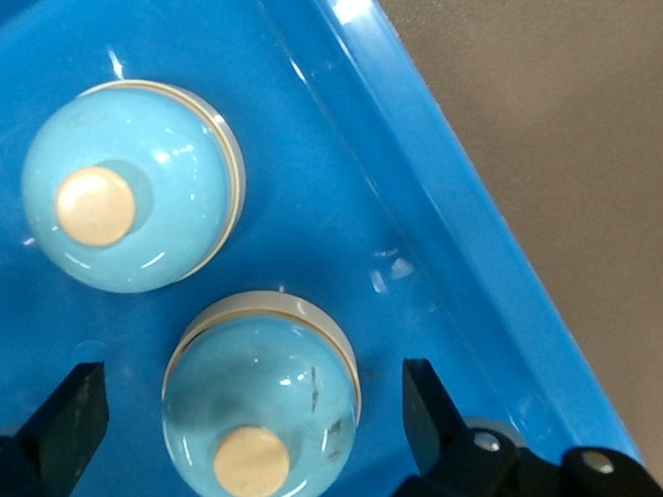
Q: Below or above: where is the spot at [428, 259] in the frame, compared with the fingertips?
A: The spot at [428, 259] appears above the fingertips in the frame.
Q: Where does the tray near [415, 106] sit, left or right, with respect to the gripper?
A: Compared with the jaws, the tray near [415, 106] is off to the right.
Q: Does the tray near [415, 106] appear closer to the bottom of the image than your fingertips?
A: No.
